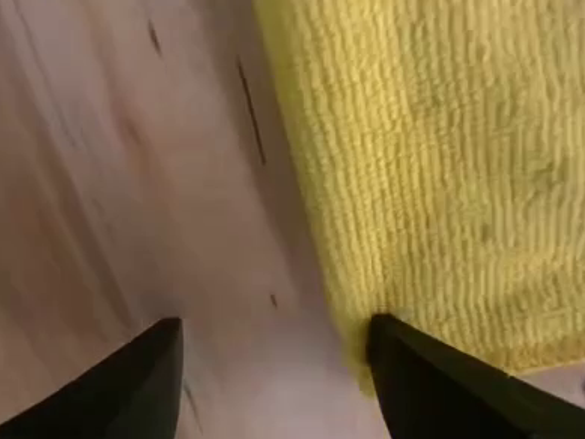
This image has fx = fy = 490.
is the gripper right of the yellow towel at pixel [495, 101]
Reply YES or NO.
NO.
